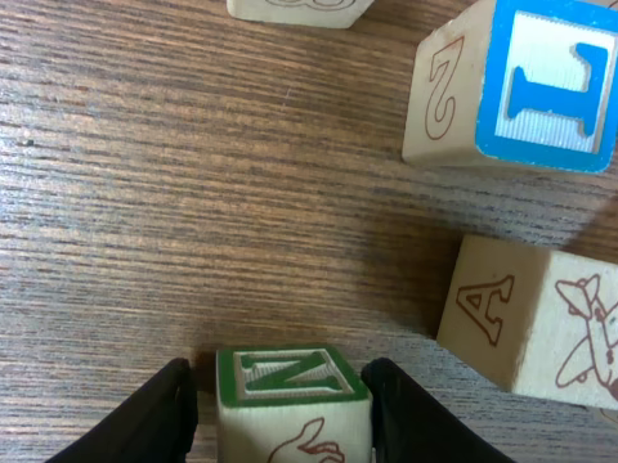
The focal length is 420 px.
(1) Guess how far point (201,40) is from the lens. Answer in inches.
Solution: 3.8 inches
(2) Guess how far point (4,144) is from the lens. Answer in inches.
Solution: 3.5 inches
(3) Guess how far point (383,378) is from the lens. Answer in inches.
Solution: 3.4 inches
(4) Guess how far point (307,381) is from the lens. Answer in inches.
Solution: 3.5 inches
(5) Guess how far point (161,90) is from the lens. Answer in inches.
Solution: 3.8 inches
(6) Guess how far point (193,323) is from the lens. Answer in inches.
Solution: 4.0 inches
